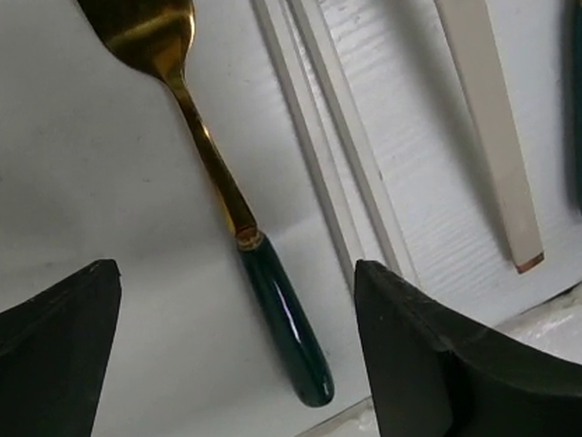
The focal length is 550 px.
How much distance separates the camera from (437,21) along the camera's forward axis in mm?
147

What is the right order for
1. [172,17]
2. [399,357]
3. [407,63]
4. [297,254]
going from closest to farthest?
[399,357] < [172,17] < [407,63] < [297,254]

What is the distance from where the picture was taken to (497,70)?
0.461 ft

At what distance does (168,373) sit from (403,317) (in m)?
0.109

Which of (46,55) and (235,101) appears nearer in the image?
(46,55)

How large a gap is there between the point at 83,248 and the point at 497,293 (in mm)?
151

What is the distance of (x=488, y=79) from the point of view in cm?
14.1

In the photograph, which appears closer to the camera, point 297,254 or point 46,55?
point 46,55

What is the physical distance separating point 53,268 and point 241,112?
0.069 metres

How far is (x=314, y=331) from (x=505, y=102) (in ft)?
0.319

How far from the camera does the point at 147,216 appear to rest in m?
0.151

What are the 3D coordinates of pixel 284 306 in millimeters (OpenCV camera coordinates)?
(-2, 28, 176)

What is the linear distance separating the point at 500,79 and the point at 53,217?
0.401 ft

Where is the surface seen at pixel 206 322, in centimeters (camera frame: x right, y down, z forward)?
(-2.8, 3.4, 17.8)

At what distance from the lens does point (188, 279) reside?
0.547ft

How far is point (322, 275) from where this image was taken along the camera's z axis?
7.17 inches

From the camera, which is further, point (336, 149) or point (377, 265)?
point (336, 149)

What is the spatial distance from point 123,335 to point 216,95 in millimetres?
82

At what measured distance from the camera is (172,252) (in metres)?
0.160

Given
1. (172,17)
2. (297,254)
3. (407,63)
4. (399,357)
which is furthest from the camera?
(297,254)

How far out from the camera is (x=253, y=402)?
205 millimetres

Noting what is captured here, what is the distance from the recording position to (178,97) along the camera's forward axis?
0.136 meters

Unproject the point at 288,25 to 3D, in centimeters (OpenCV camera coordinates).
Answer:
(-0.1, -4.8, 13.6)
